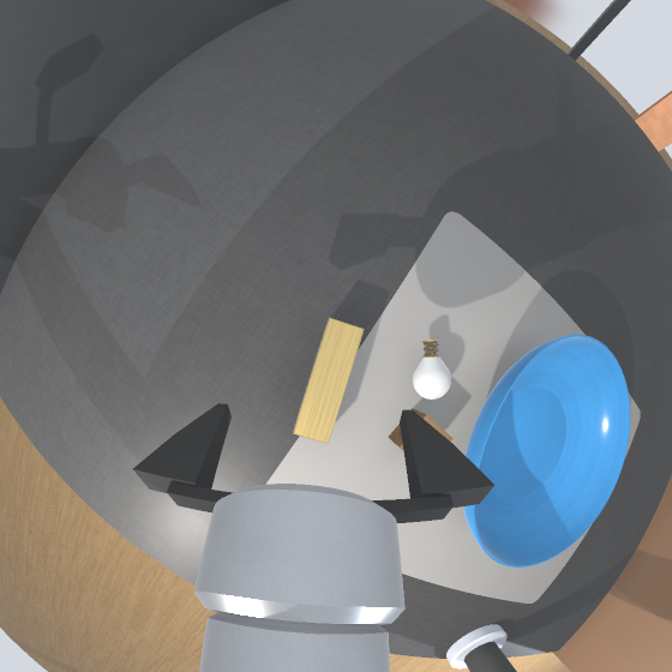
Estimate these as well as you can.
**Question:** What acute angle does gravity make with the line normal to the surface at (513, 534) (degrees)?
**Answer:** 48°.

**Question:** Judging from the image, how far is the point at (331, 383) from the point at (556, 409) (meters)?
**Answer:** 0.25 metres.

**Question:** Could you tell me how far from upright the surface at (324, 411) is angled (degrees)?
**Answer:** 90°.

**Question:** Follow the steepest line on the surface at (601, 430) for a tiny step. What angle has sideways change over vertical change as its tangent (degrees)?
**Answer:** 36°.

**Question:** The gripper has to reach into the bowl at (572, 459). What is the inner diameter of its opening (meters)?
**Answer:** 0.21 metres.

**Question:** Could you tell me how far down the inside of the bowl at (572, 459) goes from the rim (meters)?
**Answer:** 0.06 metres.

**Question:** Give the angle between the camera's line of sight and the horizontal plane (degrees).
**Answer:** 83°.

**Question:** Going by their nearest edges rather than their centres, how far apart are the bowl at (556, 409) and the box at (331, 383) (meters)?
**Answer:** 0.10 metres.

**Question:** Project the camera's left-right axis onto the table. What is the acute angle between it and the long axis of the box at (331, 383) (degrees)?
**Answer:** 73°.

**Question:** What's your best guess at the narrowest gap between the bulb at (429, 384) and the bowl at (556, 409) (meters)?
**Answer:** 0.03 metres.

